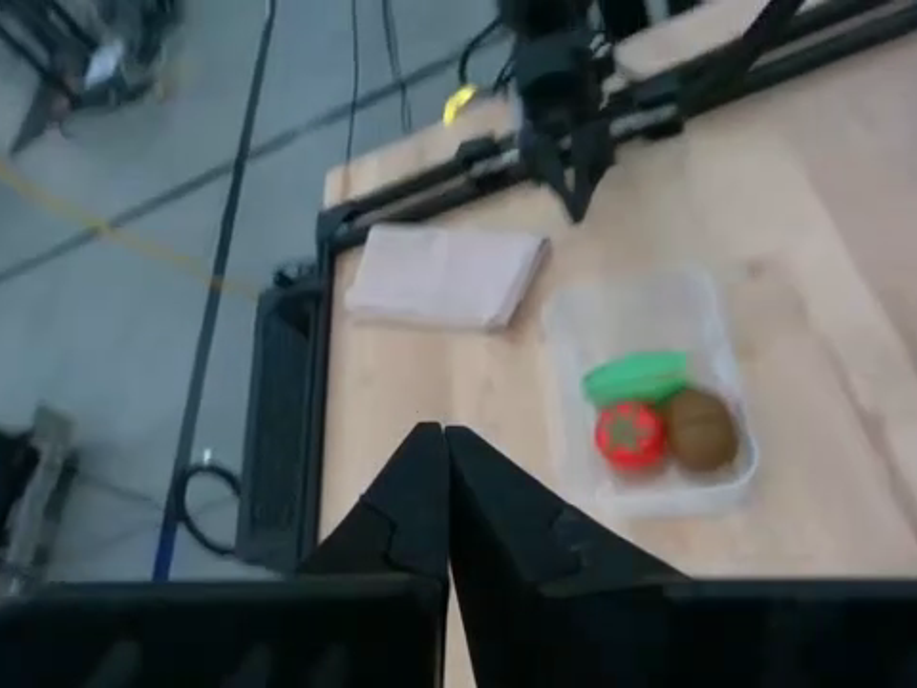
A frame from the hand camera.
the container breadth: 6 inches
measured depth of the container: 20 inches
